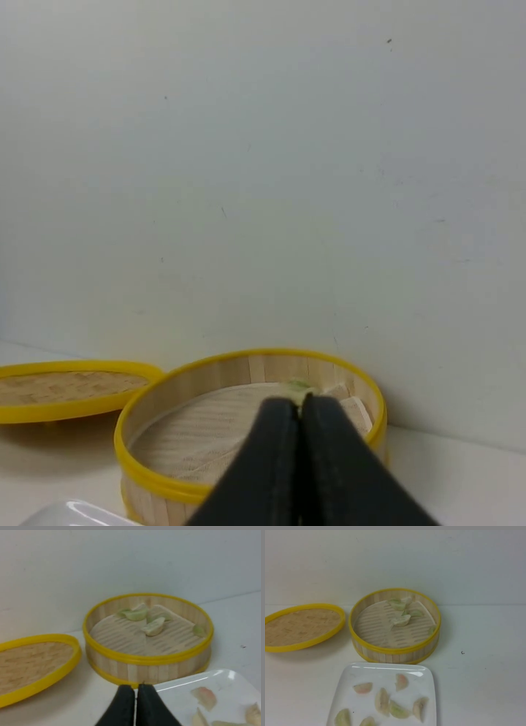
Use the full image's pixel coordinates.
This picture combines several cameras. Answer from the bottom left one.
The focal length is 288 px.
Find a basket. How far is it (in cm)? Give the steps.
Pixel: (147, 668)
Edge pixels: (85, 642), (213, 634)
Span in the image = √((213 − 85)² + (642 − 634)²) = 128 px
True span ≈ 23.4 cm
Depth = focal length × true span ÷ span in the image = 288 × 23.4 ÷ 128 = 52.6 cm
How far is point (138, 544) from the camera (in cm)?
62.9
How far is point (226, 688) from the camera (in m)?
0.493
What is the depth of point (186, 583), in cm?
73.6
